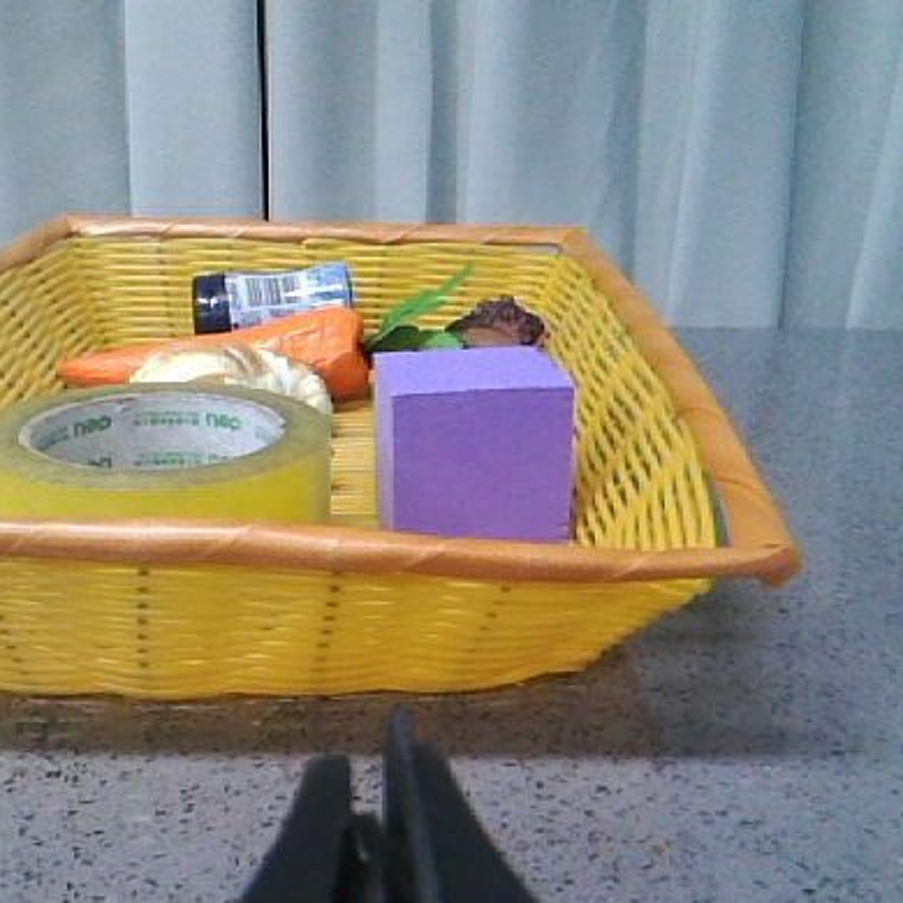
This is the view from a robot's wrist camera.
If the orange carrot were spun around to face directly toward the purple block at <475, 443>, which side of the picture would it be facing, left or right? Right
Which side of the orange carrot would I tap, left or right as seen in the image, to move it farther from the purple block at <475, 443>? Right
